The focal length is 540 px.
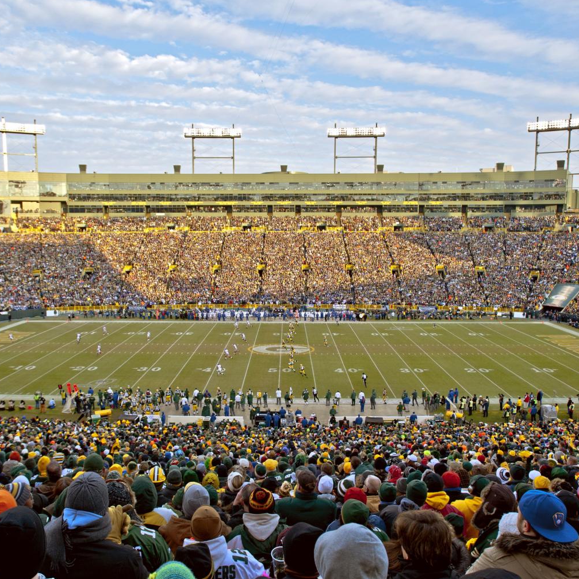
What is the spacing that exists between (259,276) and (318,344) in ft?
71.5

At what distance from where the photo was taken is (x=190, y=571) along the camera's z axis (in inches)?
107

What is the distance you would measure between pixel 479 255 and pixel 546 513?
63.9 m

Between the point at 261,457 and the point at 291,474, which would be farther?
the point at 261,457

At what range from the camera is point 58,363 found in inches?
1334

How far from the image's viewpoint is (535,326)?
4692 cm

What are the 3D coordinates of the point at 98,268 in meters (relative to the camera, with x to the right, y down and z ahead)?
(-21.39, -2.31, 60.24)

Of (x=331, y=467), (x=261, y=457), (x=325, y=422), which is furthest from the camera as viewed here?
(x=325, y=422)

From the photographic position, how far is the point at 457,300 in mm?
54551

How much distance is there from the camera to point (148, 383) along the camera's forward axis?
2968cm

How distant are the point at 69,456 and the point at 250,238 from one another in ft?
190

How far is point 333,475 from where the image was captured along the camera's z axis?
9261 mm

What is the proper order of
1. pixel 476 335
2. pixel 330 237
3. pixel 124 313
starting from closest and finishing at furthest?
pixel 476 335 < pixel 124 313 < pixel 330 237

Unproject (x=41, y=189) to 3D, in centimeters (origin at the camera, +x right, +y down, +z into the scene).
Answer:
(-3634, -1467, 7907)

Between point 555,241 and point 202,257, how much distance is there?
4184cm

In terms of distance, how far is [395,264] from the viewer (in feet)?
202

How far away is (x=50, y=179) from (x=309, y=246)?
41.0 meters

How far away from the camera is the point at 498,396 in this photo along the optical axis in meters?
28.0

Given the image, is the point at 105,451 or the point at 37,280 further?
the point at 37,280

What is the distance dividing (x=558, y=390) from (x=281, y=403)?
14.9m

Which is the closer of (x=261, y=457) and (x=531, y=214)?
(x=261, y=457)

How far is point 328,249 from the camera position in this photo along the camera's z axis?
66.2 metres

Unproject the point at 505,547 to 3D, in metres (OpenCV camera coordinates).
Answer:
(1.32, 1.58, 3.30)
